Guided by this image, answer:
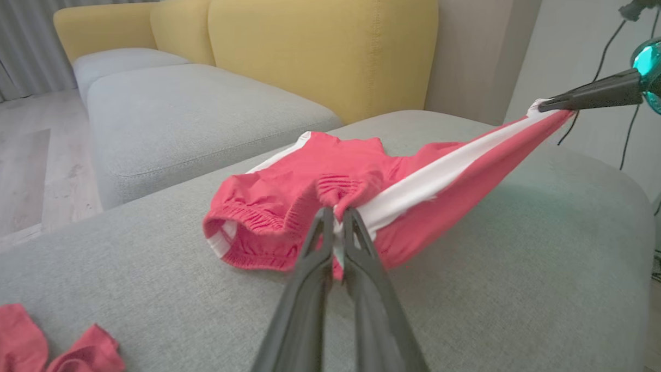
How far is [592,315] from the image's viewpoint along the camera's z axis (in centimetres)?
20.5

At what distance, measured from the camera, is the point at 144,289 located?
0.213 metres

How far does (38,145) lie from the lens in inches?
56.03

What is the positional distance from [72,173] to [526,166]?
5.369ft

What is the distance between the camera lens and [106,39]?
2022 millimetres

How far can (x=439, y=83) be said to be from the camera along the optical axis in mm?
890

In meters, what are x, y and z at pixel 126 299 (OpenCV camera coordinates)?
(-0.163, 0.090, 0.206)

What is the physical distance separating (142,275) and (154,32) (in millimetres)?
2612

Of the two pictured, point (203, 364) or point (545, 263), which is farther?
point (545, 263)

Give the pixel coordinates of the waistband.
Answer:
(336, 196)

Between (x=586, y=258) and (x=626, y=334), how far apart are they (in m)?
0.080

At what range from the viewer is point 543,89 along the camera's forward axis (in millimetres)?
887

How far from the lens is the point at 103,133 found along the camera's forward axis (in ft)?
2.036

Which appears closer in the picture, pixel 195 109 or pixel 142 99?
pixel 195 109

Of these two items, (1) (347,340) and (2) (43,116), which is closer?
(1) (347,340)

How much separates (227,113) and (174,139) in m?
0.152

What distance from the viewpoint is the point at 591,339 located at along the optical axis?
189 millimetres

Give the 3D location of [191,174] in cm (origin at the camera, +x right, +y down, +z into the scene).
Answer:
(-27.2, -2.3, 52.3)
